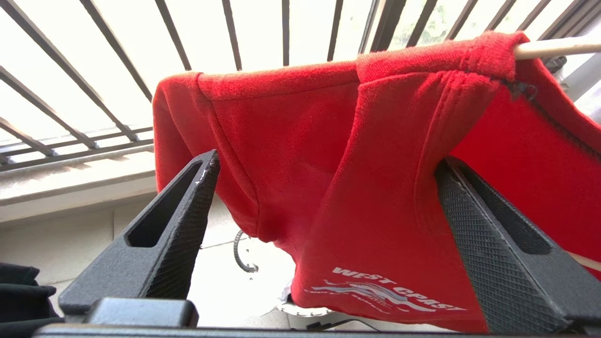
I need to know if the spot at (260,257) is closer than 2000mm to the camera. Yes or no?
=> Yes.
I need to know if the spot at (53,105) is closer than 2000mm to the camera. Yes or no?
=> Yes.
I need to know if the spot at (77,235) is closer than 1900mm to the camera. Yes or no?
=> Yes.
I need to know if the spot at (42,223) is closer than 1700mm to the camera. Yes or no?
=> Yes.
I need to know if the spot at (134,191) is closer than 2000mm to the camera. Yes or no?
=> Yes.
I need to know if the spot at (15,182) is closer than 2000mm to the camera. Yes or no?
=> Yes.
